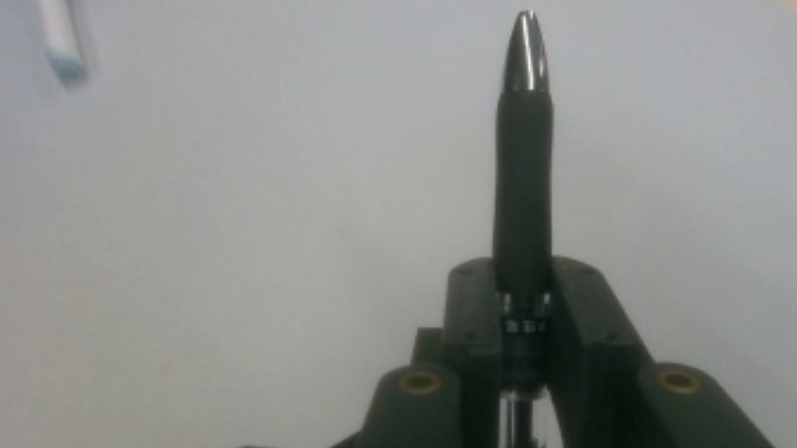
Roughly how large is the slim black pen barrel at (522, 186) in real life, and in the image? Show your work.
Real size ≈ 3.9 cm
Edge pixels: (522, 93), (522, 295)
Size in pixels = 295 - 93 = 202 px
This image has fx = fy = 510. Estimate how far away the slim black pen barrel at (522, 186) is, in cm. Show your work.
Distance = focal length * real size / size in pixels = 510 * 3.9 / 202 = 9.8 cm
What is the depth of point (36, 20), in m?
0.256
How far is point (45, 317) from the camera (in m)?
0.187
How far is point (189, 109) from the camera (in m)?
0.230
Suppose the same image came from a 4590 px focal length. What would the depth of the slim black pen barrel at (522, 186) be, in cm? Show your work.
Distance = focal length * real size / size in pixels = 4590 * 3.9 / 202 = 88.6 cm
